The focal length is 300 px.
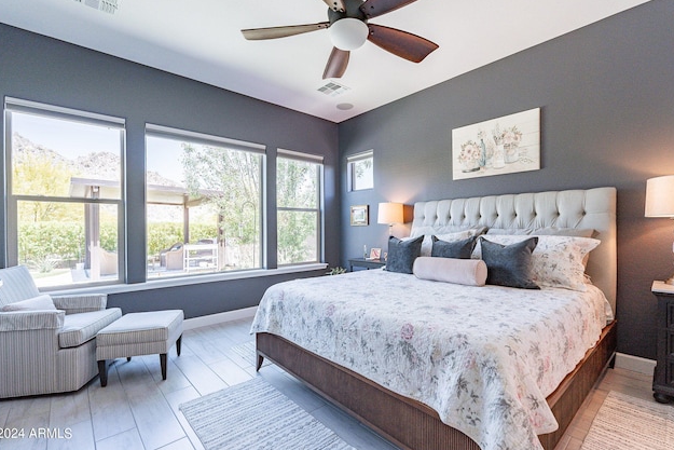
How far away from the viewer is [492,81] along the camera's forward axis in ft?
11.1

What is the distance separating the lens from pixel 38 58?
2852 mm

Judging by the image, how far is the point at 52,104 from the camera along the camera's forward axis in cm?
292

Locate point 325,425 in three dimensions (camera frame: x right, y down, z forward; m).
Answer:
(-0.07, 1.25, 1.85)

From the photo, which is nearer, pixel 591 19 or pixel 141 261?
pixel 591 19

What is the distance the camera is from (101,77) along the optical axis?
3.16 m

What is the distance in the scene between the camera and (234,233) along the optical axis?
4241 mm

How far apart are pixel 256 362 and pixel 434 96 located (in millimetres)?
3769

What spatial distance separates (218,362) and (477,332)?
2362mm

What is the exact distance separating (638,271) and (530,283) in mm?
1112

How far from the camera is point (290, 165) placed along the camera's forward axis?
4812 mm

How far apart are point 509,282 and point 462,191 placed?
63.4 inches

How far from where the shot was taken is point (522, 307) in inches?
69.0

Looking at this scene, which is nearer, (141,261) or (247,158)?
(141,261)

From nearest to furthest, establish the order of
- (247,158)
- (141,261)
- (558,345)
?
(558,345) → (141,261) → (247,158)

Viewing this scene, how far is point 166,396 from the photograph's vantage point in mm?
2194

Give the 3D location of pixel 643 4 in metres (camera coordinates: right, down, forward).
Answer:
(2.56, -1.84, 2.46)

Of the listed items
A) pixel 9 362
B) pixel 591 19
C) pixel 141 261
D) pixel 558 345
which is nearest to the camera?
pixel 558 345

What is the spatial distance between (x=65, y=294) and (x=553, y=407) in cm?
395

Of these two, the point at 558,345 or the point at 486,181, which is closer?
the point at 558,345

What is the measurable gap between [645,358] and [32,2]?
5.85m

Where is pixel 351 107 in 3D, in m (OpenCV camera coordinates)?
(0.22, -1.84, 4.63)

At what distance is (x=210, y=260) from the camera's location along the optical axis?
403cm
